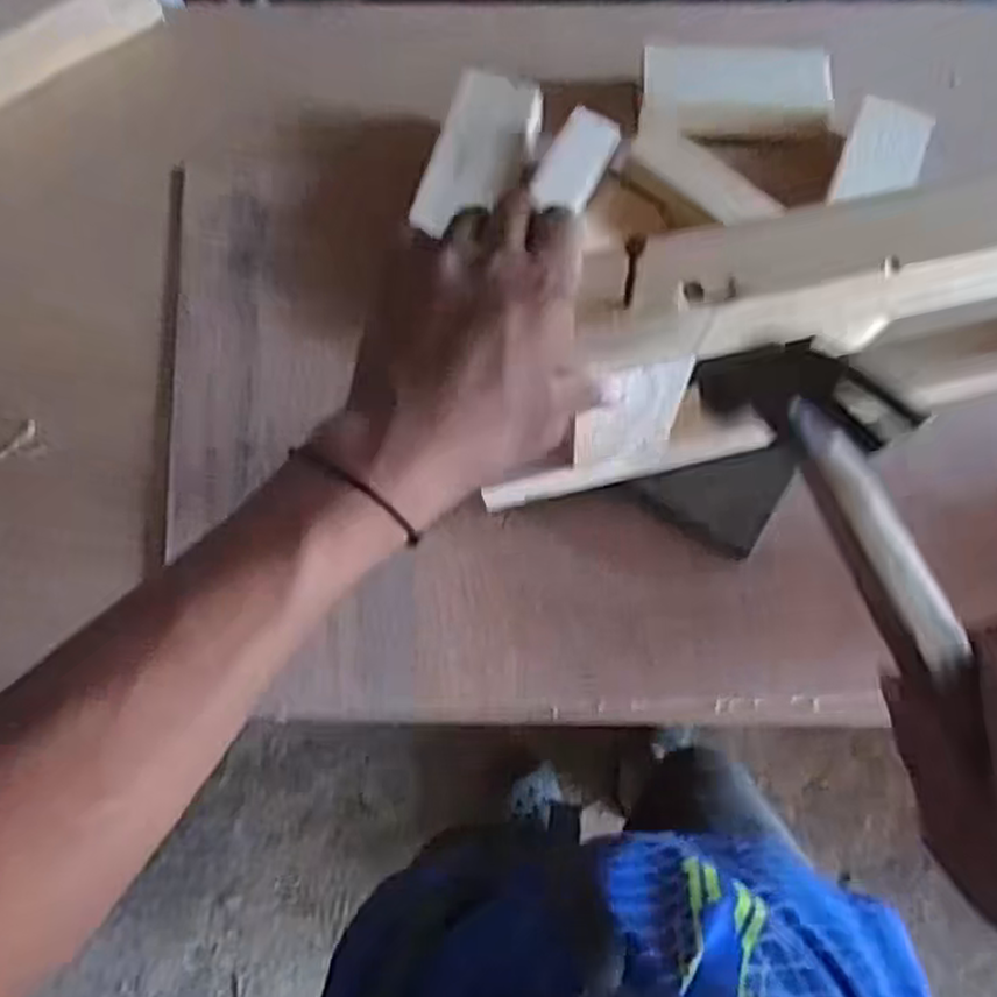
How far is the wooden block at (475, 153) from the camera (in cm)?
67.1
